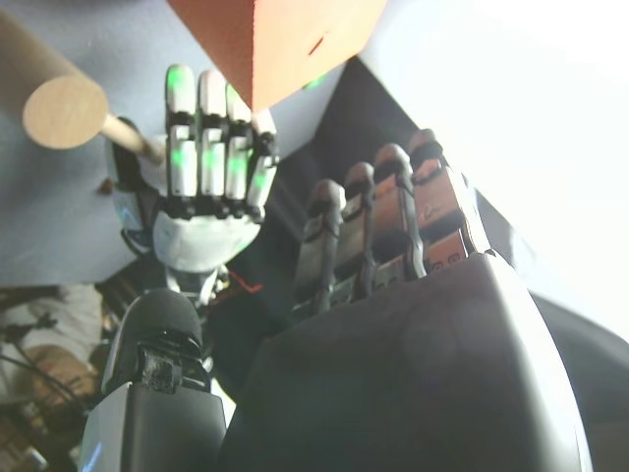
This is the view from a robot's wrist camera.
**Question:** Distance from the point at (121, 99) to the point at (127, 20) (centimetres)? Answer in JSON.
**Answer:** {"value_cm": 8.5}

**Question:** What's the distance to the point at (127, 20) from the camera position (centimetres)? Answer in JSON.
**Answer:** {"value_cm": 22.1}

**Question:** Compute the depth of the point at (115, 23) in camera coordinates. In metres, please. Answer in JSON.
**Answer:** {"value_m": 0.218}

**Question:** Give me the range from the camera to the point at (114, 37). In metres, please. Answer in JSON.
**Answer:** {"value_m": 0.226}

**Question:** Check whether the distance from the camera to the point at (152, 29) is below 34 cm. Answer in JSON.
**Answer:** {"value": true}

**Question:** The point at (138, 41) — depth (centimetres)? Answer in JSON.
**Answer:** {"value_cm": 24.3}

